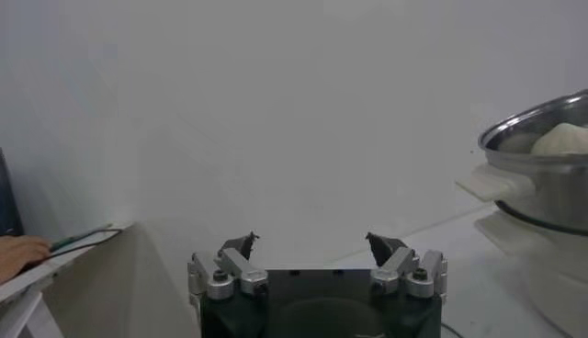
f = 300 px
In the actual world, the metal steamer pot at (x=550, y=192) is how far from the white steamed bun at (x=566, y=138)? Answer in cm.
roughly 14.4 centimeters
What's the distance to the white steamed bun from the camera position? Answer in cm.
roughly 36.6 centimeters
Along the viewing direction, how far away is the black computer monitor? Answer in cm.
roughly 64.5 centimeters
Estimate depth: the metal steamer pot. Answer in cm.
roughly 27.6 centimeters
